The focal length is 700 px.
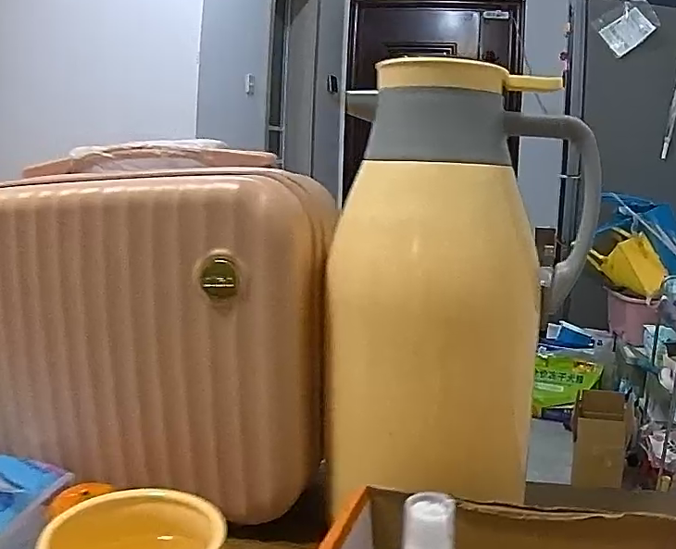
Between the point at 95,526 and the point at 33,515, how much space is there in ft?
0.253

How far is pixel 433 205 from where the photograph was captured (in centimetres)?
39.4

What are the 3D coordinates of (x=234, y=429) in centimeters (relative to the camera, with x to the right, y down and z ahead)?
(-6.5, 9.4, 42.1)

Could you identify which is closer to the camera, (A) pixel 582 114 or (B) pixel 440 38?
(A) pixel 582 114

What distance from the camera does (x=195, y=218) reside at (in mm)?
405

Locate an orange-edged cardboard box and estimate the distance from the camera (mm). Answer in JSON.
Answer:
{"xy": [627, 542], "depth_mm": 335}

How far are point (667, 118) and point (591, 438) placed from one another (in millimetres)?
1516

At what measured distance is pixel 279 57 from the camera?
3728 millimetres

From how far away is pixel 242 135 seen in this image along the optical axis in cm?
315.1

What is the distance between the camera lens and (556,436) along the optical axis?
2.437 meters

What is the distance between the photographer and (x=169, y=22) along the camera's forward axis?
2607mm

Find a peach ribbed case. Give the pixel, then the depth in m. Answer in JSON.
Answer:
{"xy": [118, 335], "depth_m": 0.427}

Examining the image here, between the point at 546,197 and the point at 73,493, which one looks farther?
the point at 546,197

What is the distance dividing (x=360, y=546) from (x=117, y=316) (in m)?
0.208

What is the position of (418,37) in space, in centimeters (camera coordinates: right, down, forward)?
(48.7, -158.8, 440.5)

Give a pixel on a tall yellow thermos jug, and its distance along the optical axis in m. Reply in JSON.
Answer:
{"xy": [432, 317], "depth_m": 0.393}

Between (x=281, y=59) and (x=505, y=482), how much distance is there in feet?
12.028

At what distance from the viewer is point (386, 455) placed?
409 millimetres

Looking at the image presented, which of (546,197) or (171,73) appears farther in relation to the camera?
(546,197)

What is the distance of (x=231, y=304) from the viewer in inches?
16.09
